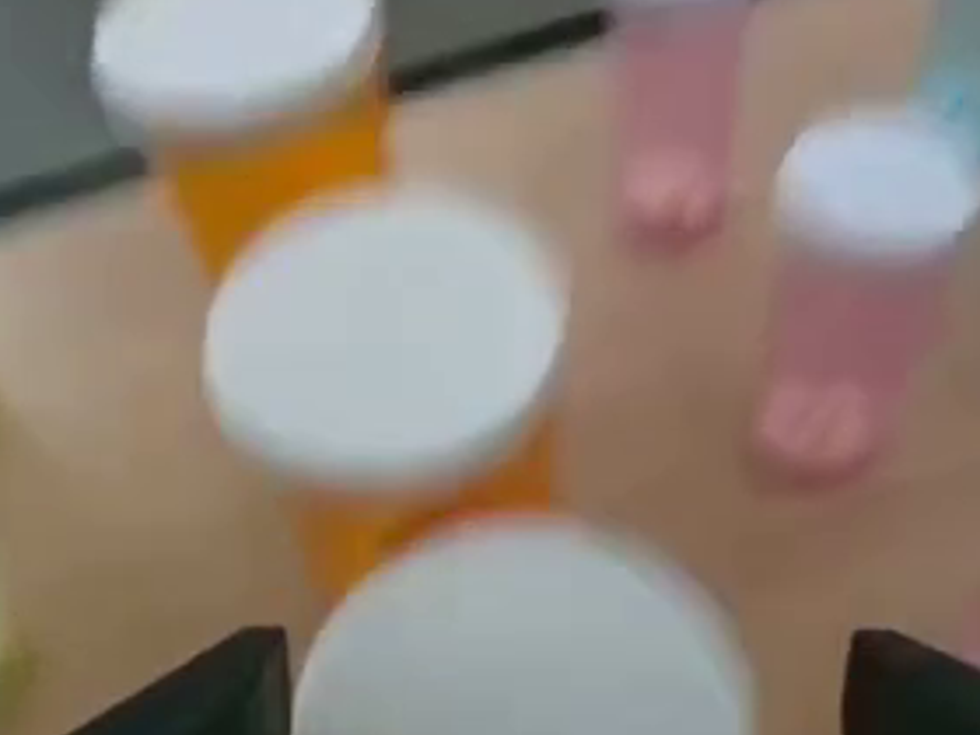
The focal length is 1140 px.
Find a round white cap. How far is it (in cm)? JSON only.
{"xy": [236, 29], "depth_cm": 17.2}
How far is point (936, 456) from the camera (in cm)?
19.7
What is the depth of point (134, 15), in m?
0.176
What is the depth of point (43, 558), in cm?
20.4
